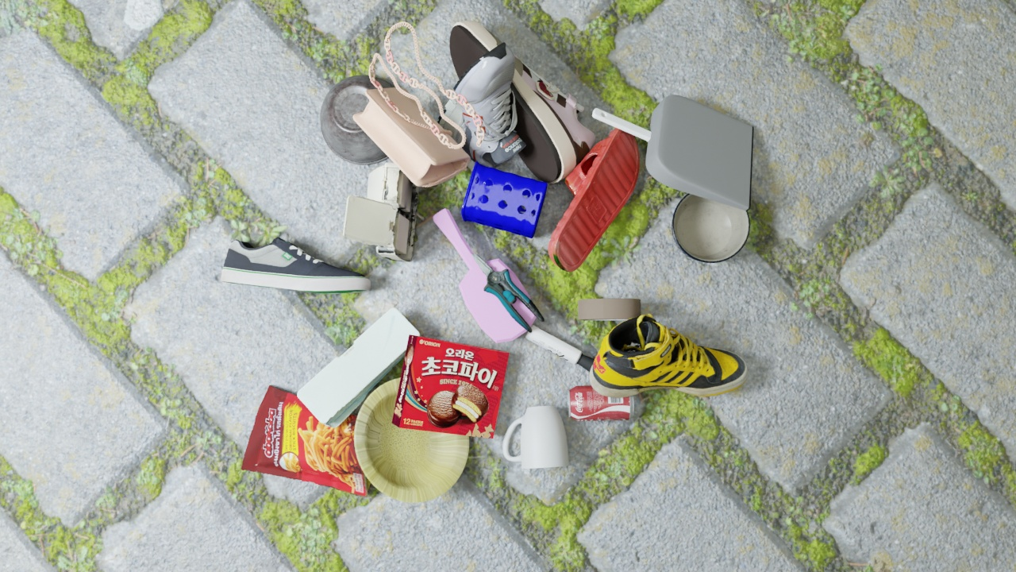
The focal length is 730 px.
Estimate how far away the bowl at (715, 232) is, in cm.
111.7
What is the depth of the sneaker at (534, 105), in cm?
113.2
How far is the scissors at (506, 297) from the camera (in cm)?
109.8
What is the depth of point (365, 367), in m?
1.066
